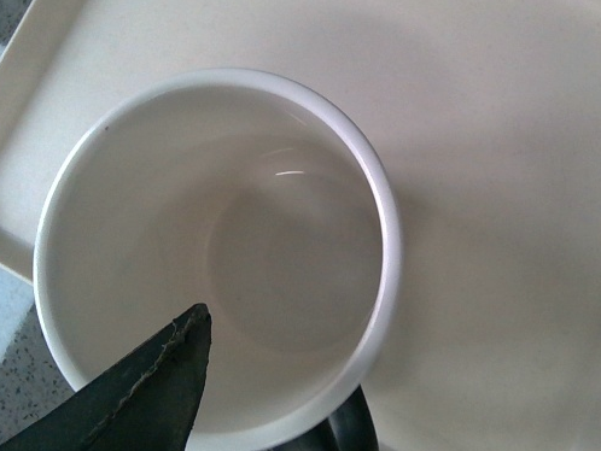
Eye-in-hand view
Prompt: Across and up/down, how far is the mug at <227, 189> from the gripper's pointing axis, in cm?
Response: 6.8 centimetres to the left; 2.3 centimetres down.

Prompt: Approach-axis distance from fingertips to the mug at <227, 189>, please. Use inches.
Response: 4.1 inches.

